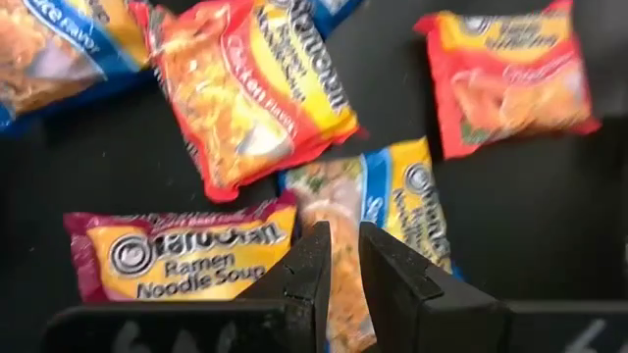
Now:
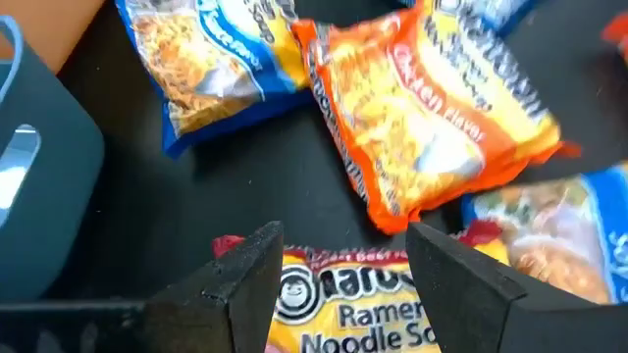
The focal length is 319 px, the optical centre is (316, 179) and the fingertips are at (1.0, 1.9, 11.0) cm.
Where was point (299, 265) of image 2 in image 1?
[135, 234]
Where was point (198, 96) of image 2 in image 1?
[30, 79]
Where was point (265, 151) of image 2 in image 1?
[117, 124]
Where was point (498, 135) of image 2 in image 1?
[307, 124]
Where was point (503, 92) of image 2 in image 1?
[316, 85]
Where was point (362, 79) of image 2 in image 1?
[195, 70]
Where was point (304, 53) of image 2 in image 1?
[144, 35]
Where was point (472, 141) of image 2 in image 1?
[285, 129]
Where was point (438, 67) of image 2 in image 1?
[265, 59]
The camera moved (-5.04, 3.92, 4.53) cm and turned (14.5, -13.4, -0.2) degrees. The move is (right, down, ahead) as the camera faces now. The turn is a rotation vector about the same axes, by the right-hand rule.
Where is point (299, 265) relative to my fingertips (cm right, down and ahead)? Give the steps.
In image 1: (135, 234)
Lens distortion: small
With the camera's turn undone = (135, 234) rotated by (-14.5, 13.4, 0.2) degrees = (214, 312)
Parallax in x = 214 − 299 = -85 px
Pixels from centre = 214 − 316 = -102 px
Depth = (focal length × move right − pixels from centre × move ahead) / parallax = (319 × (-5.04) − (-102) × 4.53) / (-85) = (-1607.76 − (-462.06)) / (-85) = -1145.7 / (-85) = 13.5 cm
Right of the camera = (x − centre x) × depth / focal length = (299 − 316) × 13.5 / 319 = -0.7 cm
Down from the camera = (y − centre y) × depth / focal length = (265 − 179) × 13.5 / 319 = 3.6 cm
Offset = (right, down, depth) − fingertips = (-0.7, 3.6, 13.5) − (1.0, 1.9, 11.0) = (-1.7, 1.7, 2.5) cm
Between the fingers? no
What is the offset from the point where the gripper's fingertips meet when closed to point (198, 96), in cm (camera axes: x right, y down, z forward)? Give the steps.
In image 1: (30, 79)
Lens distortion: small
With the camera's turn undone = (30, 79) rotated by (-14.5, 13.4, 0.2) degrees = (151, 171)
Parallax in y = 171 − 96 = 75 px
Pixels from centre = 171 − 179 = -8 px
Depth = (focal length × move down − pixels from centre × move ahead) / parallax = (319 × 3.92 − (-8) × 4.53) / 75 = (1250.48 − (-36.24)) / 75 = 1286.72 / 75 = 17.2 cm
Right of the camera = (x − centre x) × depth / focal length = (198 − 316) × 17.2 / 319 = -6.4 cm
Down from the camera = (y − centre y) × depth / focal length = (96 − 179) × 17.2 / 319 = -4.5 cm
Offset = (right, down, depth) − fingertips = (-6.4, -4.5, 17.2) − (1.0, 1.9, 11.0) = (-7.4, -6.4, 6.2) cm
Between the fingers? no
